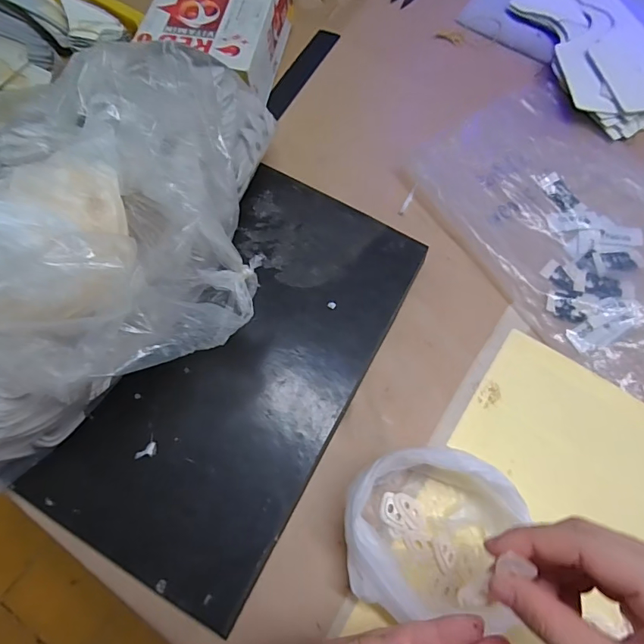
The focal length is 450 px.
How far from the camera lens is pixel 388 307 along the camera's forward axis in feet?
1.143

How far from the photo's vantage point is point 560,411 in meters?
0.339

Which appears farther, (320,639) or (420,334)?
(420,334)

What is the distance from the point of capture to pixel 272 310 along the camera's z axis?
34.0 cm

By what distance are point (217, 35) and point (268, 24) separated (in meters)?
0.049

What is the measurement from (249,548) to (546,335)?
0.272 metres

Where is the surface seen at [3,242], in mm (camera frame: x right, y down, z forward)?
(-142, -36, 201)

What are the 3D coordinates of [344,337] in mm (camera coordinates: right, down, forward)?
(17, 11, 334)

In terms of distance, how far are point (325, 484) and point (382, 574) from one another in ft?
0.218

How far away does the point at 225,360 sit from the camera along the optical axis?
1.057ft

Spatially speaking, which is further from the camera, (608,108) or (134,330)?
(608,108)

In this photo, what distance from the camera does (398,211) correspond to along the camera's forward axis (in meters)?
0.406

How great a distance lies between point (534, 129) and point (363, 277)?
25.2 cm

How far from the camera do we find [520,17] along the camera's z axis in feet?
1.654

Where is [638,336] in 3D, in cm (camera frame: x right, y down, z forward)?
(24.2, 1.1, 34.5)

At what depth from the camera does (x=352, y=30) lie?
488 millimetres

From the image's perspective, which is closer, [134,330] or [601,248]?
[134,330]

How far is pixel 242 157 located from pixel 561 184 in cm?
28.7

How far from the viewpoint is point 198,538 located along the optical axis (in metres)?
0.274

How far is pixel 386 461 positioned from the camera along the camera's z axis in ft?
0.932

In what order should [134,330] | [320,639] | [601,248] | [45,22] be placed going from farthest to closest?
1. [45,22]
2. [601,248]
3. [320,639]
4. [134,330]

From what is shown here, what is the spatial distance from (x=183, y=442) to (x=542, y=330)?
0.940 ft

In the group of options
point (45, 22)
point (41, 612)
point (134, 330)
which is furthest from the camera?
point (41, 612)
